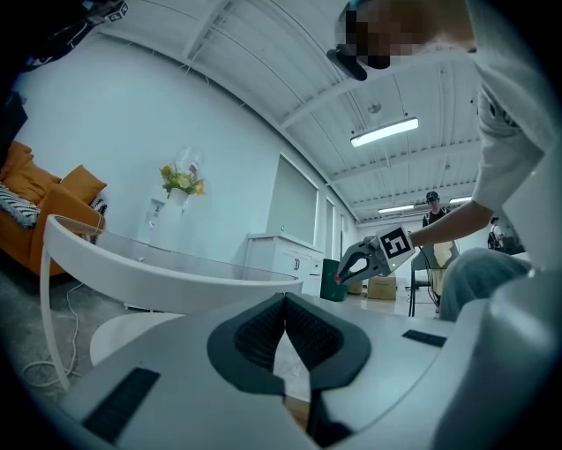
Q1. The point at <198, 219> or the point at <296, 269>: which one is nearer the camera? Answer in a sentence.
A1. Pretty sure it's the point at <198, 219>.

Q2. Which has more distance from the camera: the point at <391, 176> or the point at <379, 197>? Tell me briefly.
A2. The point at <379, 197>, I'd say.

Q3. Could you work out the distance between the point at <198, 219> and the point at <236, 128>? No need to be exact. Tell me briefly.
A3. Approximately 1.4 m.

